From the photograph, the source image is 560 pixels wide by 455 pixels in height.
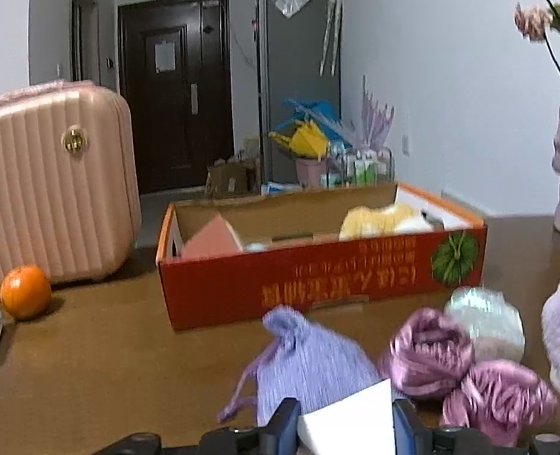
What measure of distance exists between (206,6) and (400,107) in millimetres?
3199

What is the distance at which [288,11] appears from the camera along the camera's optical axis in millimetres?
2790

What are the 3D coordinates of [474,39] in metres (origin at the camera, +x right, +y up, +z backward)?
(0.587, 0.623, -1.250)

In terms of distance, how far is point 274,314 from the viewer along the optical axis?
319mm

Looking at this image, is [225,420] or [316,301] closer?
[225,420]

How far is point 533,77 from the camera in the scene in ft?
3.238

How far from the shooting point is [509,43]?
1069 millimetres

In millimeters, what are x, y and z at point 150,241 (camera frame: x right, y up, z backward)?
(-943, -83, -3186)

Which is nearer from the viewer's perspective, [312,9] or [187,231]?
[187,231]

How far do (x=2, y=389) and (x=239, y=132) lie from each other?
454.9cm

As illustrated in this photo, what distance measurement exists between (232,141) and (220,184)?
715mm

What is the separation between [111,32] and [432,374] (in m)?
4.759

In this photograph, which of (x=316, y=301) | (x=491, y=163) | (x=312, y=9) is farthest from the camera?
(x=312, y=9)

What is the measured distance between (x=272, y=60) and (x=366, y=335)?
280.2 cm

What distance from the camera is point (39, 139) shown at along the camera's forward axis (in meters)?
0.460

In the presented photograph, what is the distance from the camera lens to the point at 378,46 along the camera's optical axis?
215.7 cm

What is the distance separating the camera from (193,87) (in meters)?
4.508

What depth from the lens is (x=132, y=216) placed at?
0.558 m

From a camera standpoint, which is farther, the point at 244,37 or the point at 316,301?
the point at 244,37

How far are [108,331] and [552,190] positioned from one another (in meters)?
1.017

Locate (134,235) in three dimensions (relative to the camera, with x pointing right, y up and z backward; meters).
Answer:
(-0.189, -0.005, -0.561)

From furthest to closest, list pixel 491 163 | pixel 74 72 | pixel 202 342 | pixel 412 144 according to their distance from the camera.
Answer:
1. pixel 74 72
2. pixel 412 144
3. pixel 491 163
4. pixel 202 342

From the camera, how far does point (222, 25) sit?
14.259ft
